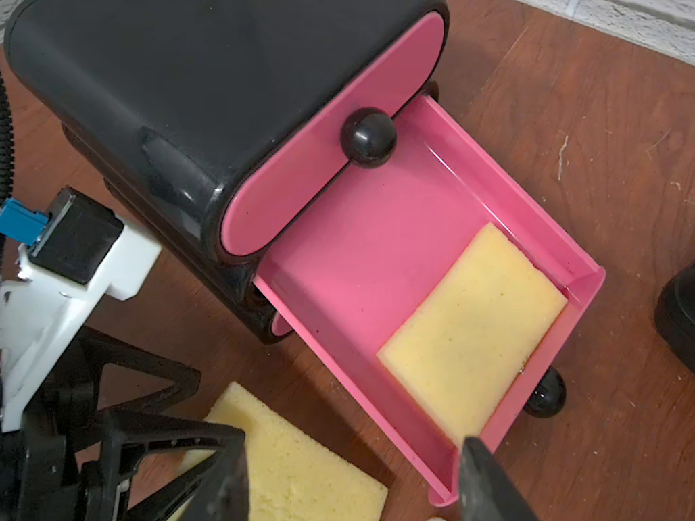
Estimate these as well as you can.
physical length of the yellow sponge at (478, 322) ... 11.5 cm.
the yellow sponge at (478, 322) grip opening ... 7.0 cm.
distance camera to the yellow sponge at (478, 322) ... 28.8 cm.
the pink drawer at (376, 244) depth from viewpoint ... 31.2 cm.
